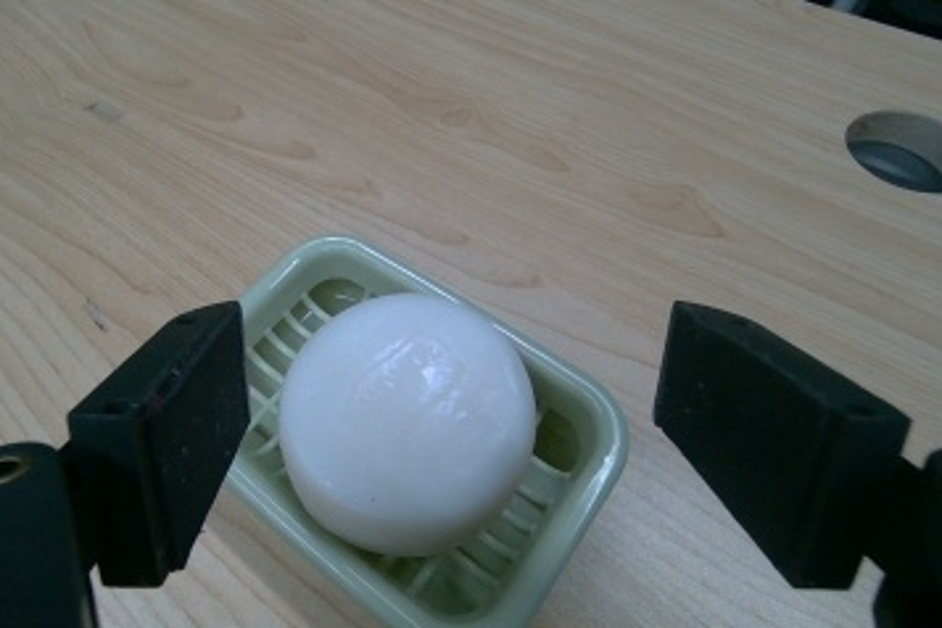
the round white soap bar physical width = 6 centimeters
the round white soap bar at (410, 418) to the pale green slotted soap dish at (579, 494) straight line = 5 centimeters
